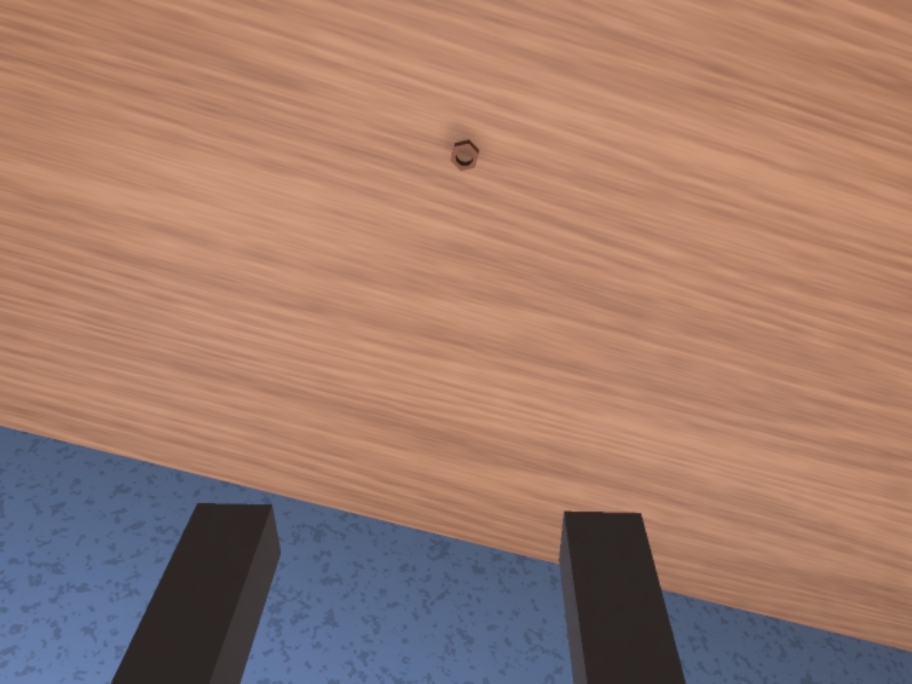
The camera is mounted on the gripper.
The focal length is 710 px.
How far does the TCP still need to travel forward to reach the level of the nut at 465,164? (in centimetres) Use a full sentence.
Measured along the approach axis, the fingertips are short of the nut at 465,164 by 26.1 centimeters.
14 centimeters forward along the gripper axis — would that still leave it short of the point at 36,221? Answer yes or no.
yes
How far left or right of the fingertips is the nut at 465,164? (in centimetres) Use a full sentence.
Measured sideways from the fingers, the position of the nut at 465,164 is 0.3 centimeters right.
